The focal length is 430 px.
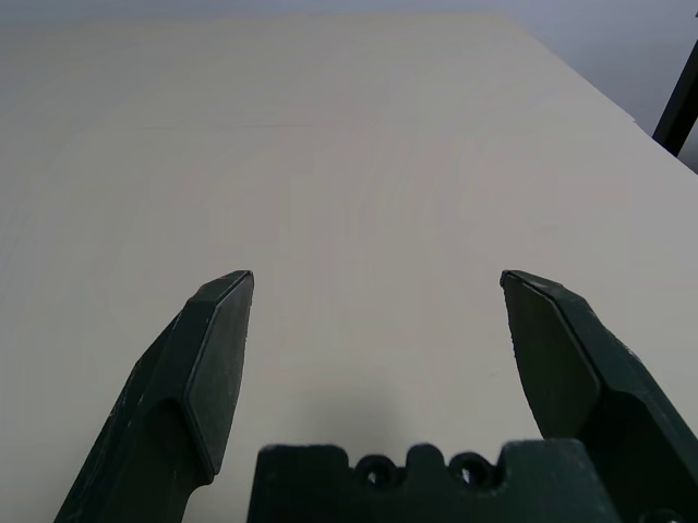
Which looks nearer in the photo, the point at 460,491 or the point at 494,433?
the point at 460,491

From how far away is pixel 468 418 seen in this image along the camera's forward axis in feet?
0.542

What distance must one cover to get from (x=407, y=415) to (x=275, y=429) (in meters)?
0.052

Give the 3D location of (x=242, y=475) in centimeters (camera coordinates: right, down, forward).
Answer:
(-3.6, 7.8, 15.6)

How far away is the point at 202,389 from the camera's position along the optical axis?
0.266 ft

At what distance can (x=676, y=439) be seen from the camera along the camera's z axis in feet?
0.212

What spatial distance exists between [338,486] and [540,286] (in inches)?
2.85

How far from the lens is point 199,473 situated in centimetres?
8.3

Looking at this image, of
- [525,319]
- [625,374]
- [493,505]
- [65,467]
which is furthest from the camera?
[65,467]

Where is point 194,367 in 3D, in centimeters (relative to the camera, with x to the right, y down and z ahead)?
(-2.7, 2.0, 7.9)

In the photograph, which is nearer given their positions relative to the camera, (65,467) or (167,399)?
(167,399)

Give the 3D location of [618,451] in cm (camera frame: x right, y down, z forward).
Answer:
(4.9, 3.4, 7.5)

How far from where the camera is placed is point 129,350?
0.199 m

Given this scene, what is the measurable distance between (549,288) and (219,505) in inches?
5.10

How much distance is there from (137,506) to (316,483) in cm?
3.1

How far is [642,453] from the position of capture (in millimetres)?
70

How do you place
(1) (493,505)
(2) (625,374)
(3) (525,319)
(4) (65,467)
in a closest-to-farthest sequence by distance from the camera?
1. (1) (493,505)
2. (2) (625,374)
3. (3) (525,319)
4. (4) (65,467)

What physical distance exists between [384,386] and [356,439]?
26 millimetres

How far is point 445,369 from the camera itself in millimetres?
183

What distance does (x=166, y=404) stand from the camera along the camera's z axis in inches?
2.87

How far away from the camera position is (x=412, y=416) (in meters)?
0.167

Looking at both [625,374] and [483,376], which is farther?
[483,376]
